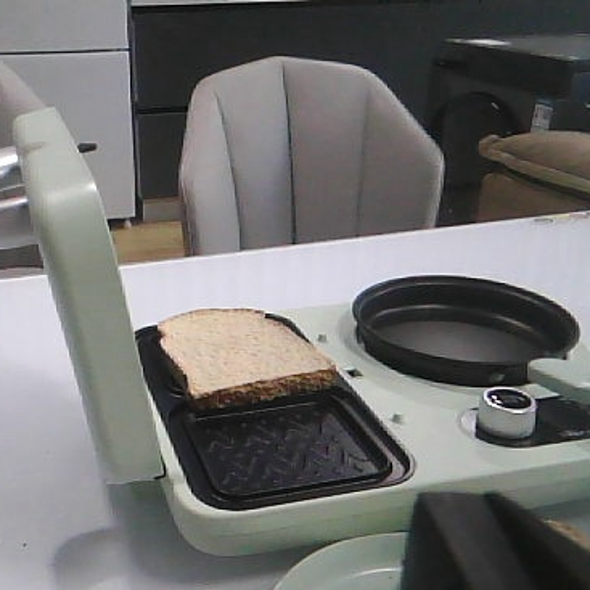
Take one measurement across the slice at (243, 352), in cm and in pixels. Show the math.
True size: about 10.6 cm
Edge pixels: (171, 365), (309, 342)
Apparent size = sqrt((309 - 171)^2 + (365 - 342)^2) = 140 px
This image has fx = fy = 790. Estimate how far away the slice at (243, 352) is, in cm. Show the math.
Depth = focal length * true size / apparent size = 790 * 10.6 / 140 = 59.8 cm
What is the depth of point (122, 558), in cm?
48.3
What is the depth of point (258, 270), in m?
0.92
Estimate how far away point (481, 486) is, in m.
0.47
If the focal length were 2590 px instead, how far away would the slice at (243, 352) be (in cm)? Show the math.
Depth = focal length * true size / apparent size = 2590 * 10.6 / 140 = 196.1 cm
